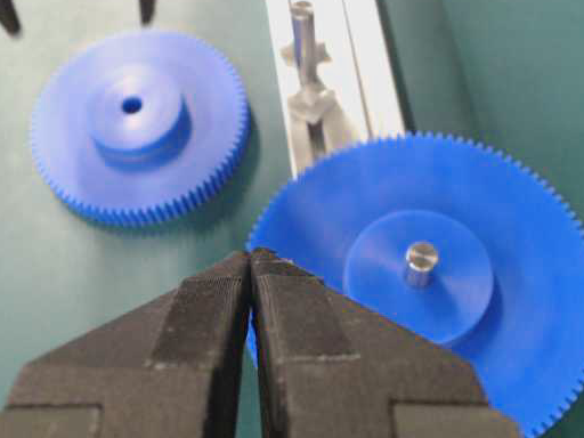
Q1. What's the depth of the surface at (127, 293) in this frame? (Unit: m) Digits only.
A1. 0.370

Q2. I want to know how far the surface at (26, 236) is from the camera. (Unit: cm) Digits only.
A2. 38.9

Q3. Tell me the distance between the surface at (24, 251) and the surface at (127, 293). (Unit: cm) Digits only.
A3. 6.3

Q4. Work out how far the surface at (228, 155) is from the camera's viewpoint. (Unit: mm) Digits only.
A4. 385

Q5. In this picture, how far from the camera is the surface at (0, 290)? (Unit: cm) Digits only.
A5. 37.5

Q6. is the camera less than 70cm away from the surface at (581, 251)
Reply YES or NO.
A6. YES.

